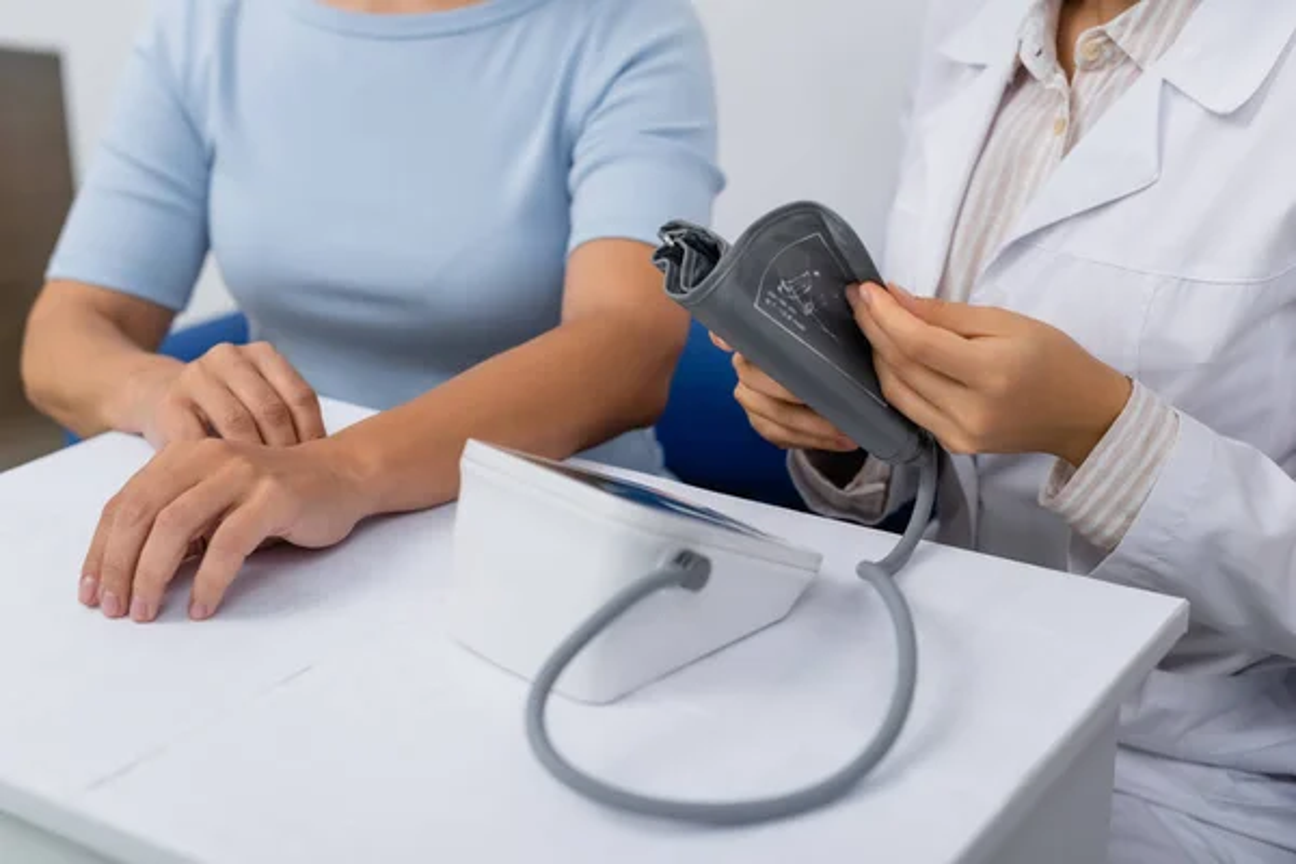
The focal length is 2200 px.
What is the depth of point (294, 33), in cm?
161.0
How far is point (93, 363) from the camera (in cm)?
150.4
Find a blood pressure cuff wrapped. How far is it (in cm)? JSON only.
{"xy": [793, 314], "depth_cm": 112.9}
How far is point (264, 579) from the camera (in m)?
1.18
